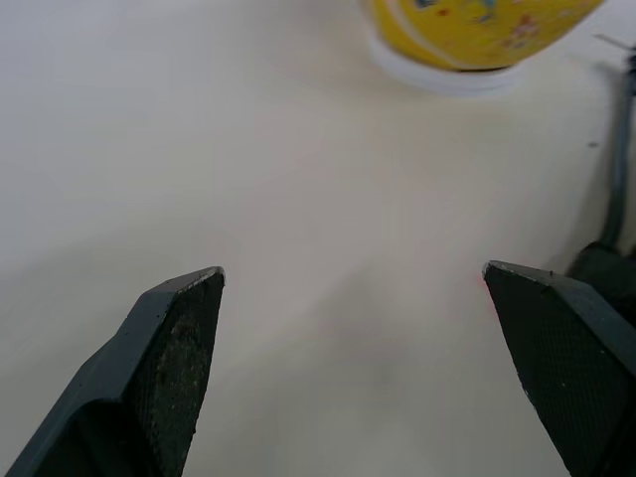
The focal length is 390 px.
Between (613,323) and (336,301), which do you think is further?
(336,301)

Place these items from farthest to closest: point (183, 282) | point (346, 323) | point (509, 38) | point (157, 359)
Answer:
point (509, 38) → point (346, 323) → point (183, 282) → point (157, 359)

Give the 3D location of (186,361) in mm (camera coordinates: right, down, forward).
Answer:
(-25, 23, 74)

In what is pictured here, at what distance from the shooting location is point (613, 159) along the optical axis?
228 mm

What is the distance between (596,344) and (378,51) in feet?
0.85

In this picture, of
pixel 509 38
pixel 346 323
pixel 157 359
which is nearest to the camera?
pixel 157 359

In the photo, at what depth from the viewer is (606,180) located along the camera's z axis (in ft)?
0.70

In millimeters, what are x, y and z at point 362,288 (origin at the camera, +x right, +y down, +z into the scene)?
(17, 18, 151)

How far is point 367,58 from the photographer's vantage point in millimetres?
279

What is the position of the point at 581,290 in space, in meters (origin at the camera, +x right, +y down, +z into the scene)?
(0.050, 0.009, 0.073)

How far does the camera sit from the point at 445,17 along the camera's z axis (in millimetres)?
219

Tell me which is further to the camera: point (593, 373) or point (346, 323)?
point (346, 323)

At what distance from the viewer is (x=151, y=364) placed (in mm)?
60

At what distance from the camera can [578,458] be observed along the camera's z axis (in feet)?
0.22

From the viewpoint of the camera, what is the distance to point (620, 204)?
8.22 inches

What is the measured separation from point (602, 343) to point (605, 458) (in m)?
0.02

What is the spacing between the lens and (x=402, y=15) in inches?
9.21

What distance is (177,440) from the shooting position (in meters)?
0.07

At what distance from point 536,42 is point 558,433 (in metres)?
0.25

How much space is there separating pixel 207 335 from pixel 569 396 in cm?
7.3

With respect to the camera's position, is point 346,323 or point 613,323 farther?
point 346,323

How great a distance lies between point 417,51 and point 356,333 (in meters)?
0.20
